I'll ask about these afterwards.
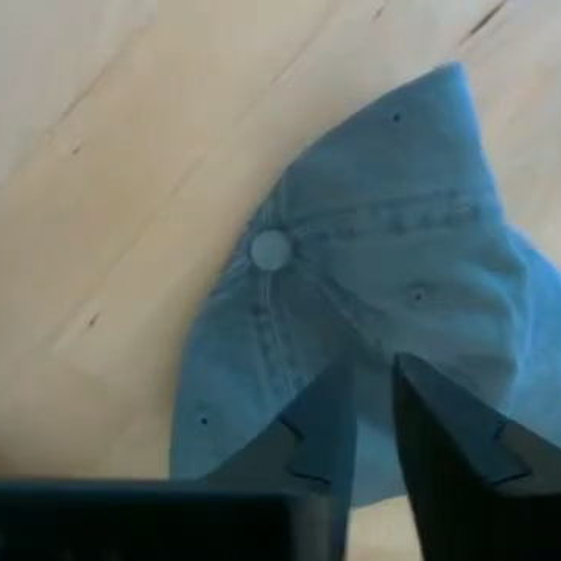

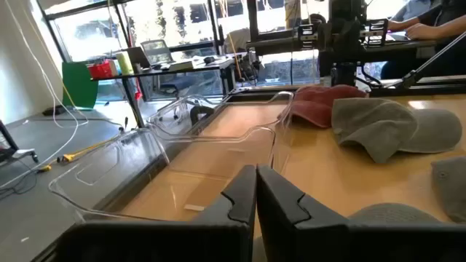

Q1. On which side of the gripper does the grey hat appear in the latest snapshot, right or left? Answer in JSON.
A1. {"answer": "right"}

